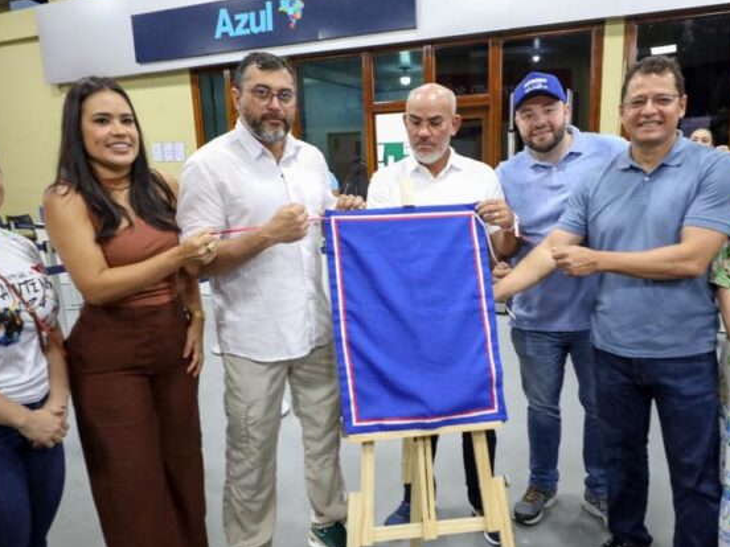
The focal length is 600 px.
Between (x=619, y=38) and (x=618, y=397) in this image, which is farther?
(x=619, y=38)

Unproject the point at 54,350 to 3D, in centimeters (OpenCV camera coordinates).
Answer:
(-85, 22, 173)

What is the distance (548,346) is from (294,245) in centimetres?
107

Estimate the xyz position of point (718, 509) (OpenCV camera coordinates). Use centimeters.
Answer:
(108, 72, 172)

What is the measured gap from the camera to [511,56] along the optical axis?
6.50 metres

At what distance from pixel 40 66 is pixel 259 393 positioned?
978 centimetres

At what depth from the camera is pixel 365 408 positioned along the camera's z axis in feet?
5.89

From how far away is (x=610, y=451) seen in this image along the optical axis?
6.27 ft

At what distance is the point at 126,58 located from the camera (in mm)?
8692

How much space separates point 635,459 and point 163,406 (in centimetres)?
153

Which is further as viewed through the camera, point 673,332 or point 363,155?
point 363,155

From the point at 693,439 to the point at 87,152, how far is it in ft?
6.32

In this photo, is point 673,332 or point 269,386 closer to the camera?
point 673,332

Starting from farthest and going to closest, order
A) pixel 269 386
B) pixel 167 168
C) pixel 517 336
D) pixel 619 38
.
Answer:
1. pixel 167 168
2. pixel 619 38
3. pixel 517 336
4. pixel 269 386

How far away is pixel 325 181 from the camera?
2181 millimetres

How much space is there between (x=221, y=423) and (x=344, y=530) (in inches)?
65.3

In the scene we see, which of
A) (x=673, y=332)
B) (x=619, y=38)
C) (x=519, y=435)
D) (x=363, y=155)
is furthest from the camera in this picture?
(x=363, y=155)

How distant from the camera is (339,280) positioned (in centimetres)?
184

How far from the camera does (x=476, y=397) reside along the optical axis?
179cm

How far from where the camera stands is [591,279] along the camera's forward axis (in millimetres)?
2219

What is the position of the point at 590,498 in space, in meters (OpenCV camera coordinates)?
(0.96, 0.96, 2.44)

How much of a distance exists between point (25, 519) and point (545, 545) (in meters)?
1.77

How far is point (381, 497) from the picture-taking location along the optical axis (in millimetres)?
2713
